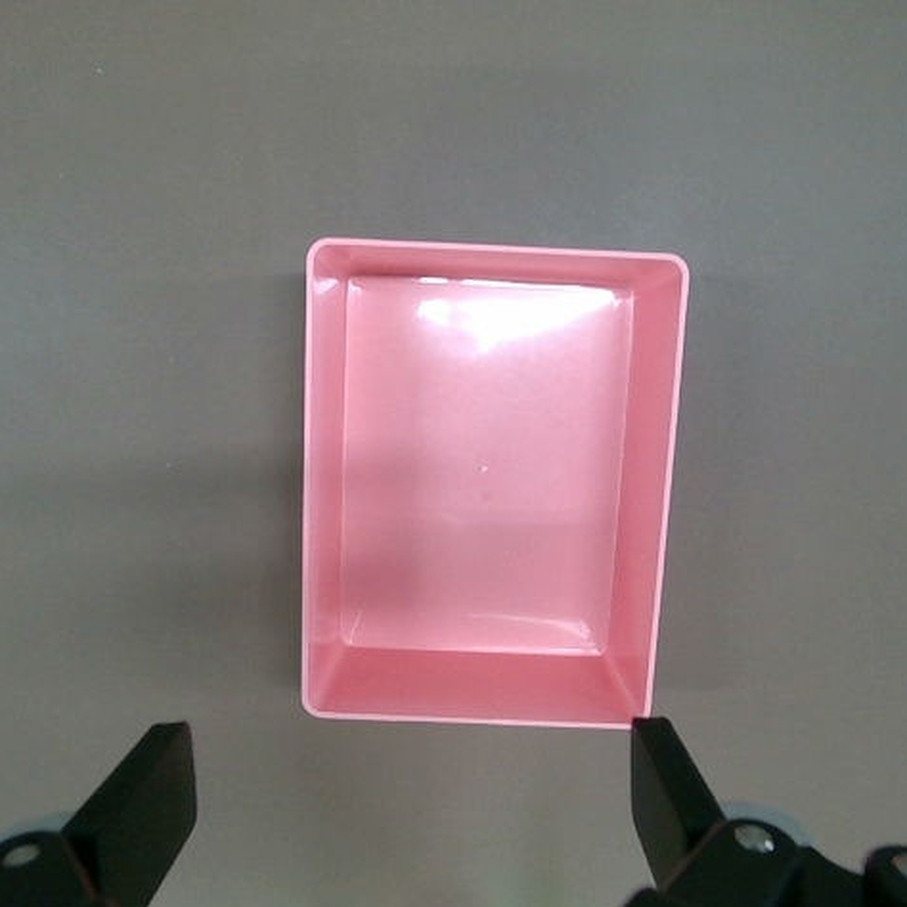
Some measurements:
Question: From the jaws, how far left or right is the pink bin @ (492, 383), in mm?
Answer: 38 millimetres to the right

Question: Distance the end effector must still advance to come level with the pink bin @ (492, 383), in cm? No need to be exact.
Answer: ~42 centimetres

